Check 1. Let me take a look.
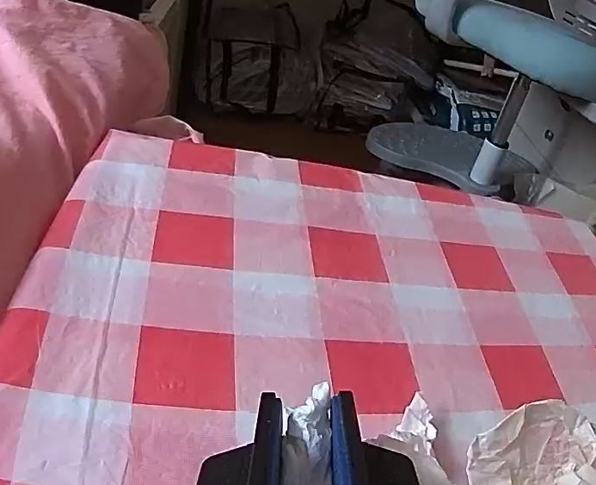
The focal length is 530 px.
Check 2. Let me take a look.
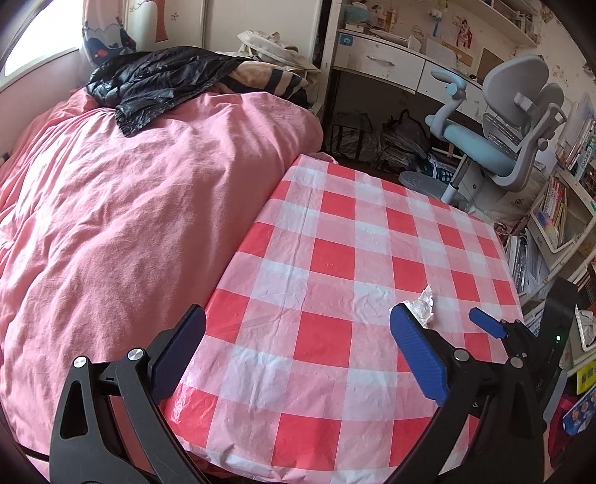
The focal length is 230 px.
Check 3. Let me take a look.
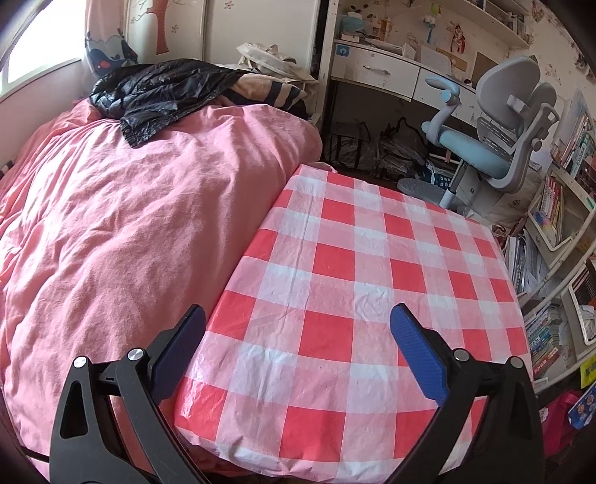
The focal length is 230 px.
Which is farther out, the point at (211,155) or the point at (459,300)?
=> The point at (211,155)
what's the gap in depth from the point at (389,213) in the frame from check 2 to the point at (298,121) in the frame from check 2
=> 5.3 inches
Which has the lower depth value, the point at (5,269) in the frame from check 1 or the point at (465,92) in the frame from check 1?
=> The point at (5,269) in the frame from check 1
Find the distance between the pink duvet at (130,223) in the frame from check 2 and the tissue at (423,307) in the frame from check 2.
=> 13.7 inches
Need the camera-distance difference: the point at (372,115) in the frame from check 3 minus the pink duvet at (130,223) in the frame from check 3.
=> 45.1 inches
